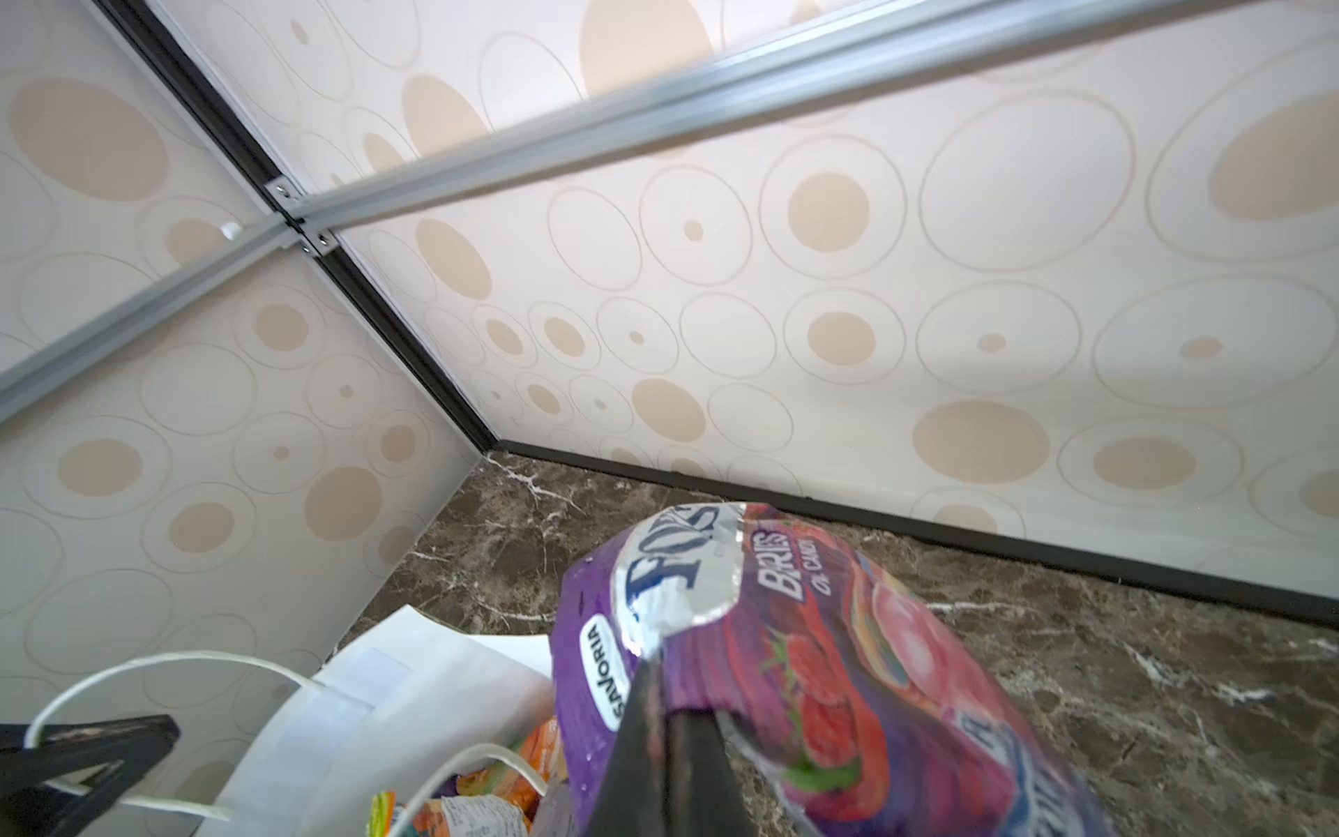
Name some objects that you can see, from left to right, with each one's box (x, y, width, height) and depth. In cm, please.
white paper bag: [197, 606, 357, 231], 32.8 cm
orange snack package: [456, 717, 110, 105], 36.8 cm

